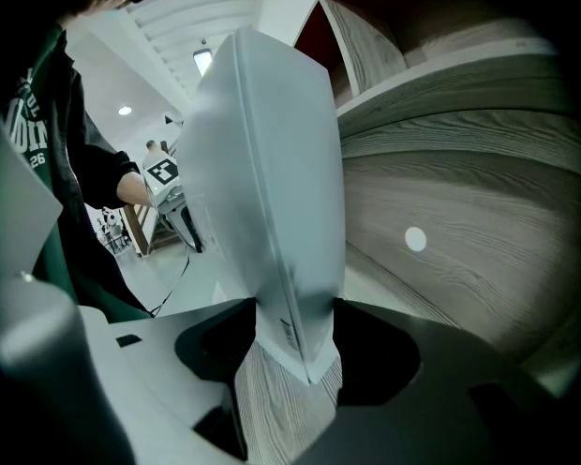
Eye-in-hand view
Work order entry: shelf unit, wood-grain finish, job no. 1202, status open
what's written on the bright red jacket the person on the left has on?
The jacket isn't bright red, it's dark, black and green with white lettering.
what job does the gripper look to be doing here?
handling a white object at a wooden shelf
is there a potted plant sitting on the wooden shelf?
No, there's no potted plant on the shelf.
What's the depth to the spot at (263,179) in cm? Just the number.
5.0
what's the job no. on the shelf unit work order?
The job number is 1202.
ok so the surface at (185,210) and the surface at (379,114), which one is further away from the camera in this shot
surface at (185,210)
